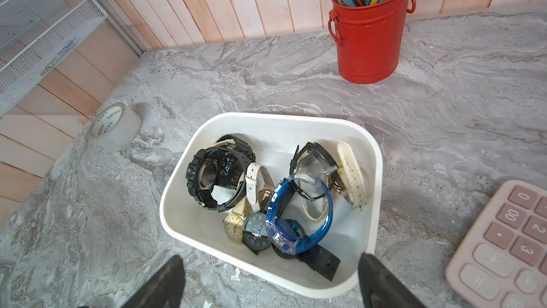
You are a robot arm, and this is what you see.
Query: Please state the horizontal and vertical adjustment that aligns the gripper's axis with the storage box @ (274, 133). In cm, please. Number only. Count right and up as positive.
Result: [-0.1, -3.1]
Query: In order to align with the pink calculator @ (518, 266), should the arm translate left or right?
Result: right
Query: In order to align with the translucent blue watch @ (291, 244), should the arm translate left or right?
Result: right
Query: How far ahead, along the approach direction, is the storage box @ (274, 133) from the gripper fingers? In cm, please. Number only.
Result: 21.3
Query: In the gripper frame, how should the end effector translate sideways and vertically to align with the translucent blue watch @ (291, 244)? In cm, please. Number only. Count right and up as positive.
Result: [1.7, -9.5]
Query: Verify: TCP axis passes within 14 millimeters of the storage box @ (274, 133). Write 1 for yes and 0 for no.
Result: 0
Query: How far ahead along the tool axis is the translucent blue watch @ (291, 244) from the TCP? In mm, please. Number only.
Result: 92
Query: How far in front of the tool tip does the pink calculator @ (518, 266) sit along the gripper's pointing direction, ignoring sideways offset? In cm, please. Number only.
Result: 5.4
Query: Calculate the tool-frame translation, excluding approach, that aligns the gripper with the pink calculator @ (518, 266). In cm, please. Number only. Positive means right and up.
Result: [20.1, -7.2]
